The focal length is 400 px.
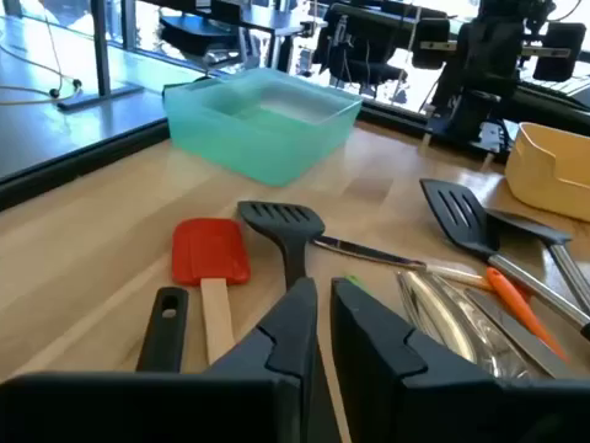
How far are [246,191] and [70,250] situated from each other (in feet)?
0.63

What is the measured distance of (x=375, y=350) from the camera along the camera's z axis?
0.07 metres

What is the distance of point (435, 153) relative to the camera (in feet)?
2.19

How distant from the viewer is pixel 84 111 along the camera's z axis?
8.832 ft

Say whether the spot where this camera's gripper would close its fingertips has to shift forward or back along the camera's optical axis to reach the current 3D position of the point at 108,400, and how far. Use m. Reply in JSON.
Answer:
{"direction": "back", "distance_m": 0.075}

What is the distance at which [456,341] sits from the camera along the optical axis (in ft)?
0.91

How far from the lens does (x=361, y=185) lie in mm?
517

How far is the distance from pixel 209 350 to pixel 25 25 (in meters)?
5.18

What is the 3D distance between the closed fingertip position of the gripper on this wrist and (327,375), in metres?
0.18

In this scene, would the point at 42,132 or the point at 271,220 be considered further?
the point at 42,132

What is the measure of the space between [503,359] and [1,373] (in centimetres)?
31.8

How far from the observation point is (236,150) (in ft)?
1.51

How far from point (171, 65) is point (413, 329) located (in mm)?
4355

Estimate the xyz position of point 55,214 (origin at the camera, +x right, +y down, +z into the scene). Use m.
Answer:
(-0.214, -0.006, 0.348)

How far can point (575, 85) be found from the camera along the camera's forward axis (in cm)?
95.2

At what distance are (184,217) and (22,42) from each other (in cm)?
435.2

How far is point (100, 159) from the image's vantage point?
429 mm

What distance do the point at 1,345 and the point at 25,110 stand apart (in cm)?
288.6

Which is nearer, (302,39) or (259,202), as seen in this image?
(259,202)

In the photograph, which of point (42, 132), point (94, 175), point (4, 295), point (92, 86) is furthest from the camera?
point (92, 86)

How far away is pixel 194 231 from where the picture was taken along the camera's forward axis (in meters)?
0.35

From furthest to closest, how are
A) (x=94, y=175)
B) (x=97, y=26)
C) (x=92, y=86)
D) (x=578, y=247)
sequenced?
(x=92, y=86) → (x=97, y=26) → (x=578, y=247) → (x=94, y=175)

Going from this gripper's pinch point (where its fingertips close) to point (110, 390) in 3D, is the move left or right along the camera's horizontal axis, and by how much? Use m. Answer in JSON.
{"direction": "left", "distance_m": 0.023}

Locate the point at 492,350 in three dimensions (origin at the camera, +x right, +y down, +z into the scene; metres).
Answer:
(0.137, 0.089, 0.278)

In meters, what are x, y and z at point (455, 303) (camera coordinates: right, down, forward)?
(0.122, 0.062, 0.305)

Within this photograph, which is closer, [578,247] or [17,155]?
[578,247]

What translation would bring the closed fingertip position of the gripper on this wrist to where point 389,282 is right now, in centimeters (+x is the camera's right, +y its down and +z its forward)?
(7.8, 3.5, 25.1)
